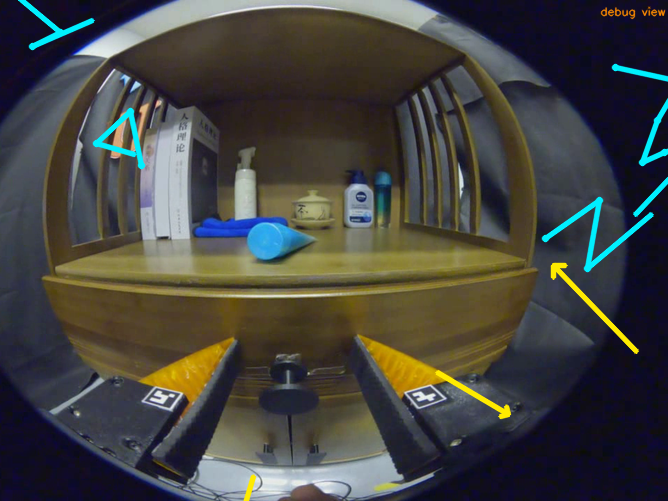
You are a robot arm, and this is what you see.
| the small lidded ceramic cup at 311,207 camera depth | 39.2 cm |
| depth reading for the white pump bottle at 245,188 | 39.0 cm |
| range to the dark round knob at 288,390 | 9.3 cm |
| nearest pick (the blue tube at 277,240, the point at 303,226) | The blue tube at 277,240 |
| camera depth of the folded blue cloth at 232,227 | 31.6 cm |
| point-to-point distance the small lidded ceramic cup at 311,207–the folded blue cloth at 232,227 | 14.6 cm |
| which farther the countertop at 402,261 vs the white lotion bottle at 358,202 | The white lotion bottle |
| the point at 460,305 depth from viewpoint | 15.5 cm |
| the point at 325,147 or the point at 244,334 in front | The point at 244,334 |
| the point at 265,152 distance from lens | 42.3 cm |
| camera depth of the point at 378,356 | 11.6 cm |
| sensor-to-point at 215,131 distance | 36.3 cm |
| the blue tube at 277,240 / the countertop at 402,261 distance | 10.2 cm |
